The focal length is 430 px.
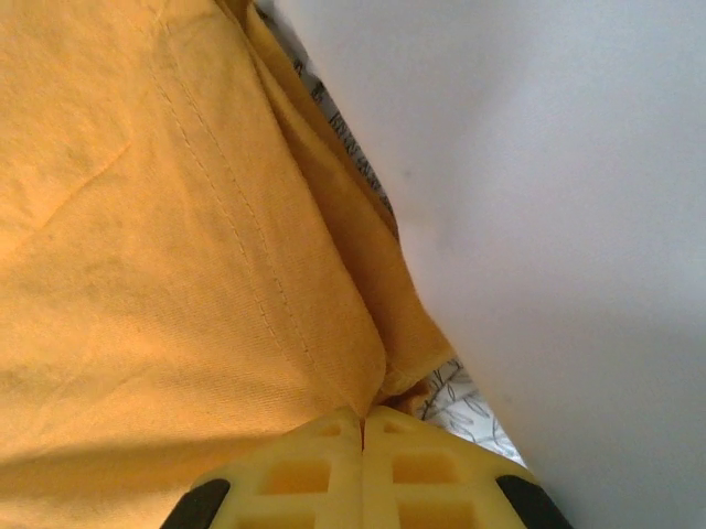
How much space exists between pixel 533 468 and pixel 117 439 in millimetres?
121

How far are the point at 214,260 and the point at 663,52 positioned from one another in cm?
9.8

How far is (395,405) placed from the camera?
0.10 meters

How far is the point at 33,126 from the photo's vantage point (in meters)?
0.12

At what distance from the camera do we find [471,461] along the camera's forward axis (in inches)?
2.65

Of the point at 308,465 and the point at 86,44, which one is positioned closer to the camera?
the point at 308,465

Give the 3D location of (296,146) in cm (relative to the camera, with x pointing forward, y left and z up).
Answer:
(10.1, 1.4, 2.8)

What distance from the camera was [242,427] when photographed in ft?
0.37

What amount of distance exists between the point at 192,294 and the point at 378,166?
0.07 metres

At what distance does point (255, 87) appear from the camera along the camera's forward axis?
9.9 cm

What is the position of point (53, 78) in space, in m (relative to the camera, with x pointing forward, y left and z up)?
(0.115, 0.082, 0.050)

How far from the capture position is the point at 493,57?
0.198ft

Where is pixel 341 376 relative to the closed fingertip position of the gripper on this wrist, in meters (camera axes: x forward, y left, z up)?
(0.006, 0.005, 0.010)

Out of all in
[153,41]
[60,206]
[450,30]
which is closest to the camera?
[450,30]

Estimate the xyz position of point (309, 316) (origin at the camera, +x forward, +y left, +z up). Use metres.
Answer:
(0.103, 0.011, -0.013)

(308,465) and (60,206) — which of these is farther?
(60,206)

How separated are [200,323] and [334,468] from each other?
0.06 m

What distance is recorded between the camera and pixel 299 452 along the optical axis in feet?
0.23

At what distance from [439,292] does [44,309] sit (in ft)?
0.41

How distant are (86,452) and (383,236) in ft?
0.39

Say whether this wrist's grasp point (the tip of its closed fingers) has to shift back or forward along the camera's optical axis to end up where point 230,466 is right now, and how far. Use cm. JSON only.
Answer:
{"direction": "back", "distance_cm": 2.6}

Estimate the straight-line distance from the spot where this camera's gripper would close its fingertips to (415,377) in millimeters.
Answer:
17

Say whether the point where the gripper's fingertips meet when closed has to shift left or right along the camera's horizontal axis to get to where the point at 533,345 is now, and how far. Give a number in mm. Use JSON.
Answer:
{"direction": "right", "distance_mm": 23}

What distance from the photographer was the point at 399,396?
0.340ft

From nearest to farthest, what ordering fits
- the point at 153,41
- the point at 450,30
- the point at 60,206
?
1. the point at 450,30
2. the point at 153,41
3. the point at 60,206

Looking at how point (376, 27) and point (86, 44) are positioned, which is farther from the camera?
point (86, 44)

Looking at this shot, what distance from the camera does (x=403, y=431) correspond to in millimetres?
79
